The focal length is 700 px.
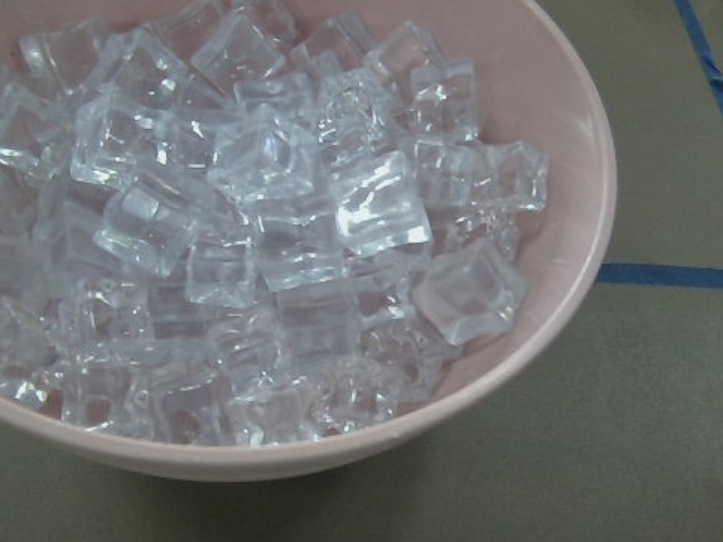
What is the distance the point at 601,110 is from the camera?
203 millimetres

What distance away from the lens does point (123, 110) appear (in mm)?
207

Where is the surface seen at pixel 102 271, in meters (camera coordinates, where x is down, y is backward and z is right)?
(0.000, -0.192, -0.071)

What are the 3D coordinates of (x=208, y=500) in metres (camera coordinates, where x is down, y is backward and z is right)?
(0.074, -0.224, -0.049)

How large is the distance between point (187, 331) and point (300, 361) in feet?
0.106

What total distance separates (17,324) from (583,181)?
15.6 cm

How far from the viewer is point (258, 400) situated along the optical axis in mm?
180

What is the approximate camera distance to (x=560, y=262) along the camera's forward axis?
0.193 m

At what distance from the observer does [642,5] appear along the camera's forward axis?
16.06 inches

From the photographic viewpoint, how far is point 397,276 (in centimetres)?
20.6

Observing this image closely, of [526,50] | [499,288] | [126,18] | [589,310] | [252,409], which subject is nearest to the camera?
[252,409]

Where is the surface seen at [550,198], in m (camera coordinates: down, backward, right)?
(-0.022, -0.216, 0.058)

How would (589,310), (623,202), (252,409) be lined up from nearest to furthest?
(252,409), (589,310), (623,202)

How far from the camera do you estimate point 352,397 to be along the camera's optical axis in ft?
0.620

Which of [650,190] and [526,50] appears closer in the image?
[526,50]

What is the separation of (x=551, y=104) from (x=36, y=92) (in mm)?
162

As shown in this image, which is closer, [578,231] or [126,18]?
[578,231]

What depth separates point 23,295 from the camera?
0.182m

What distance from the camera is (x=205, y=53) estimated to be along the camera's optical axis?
24.4 cm

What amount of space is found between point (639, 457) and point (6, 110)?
24.0 centimetres

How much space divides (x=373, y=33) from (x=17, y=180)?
0.136m

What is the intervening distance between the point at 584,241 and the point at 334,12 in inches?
5.52

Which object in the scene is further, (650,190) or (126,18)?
(650,190)
